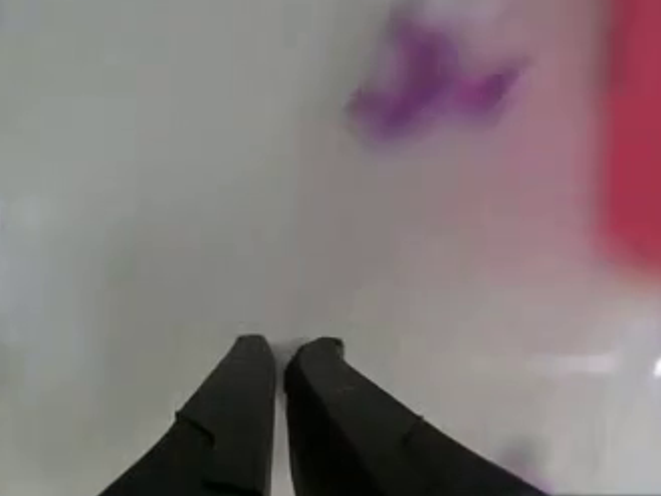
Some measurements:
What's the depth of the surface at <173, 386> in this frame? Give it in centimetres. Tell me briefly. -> Looks like 15.6 cm.
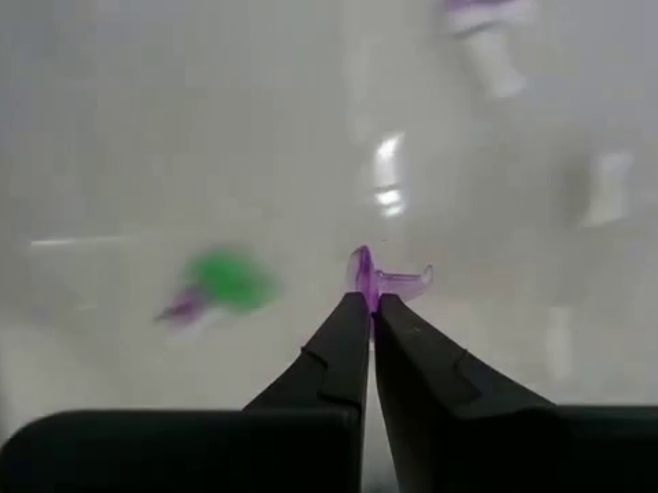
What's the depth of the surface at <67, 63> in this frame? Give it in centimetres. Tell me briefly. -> Looks like 20.5 cm.
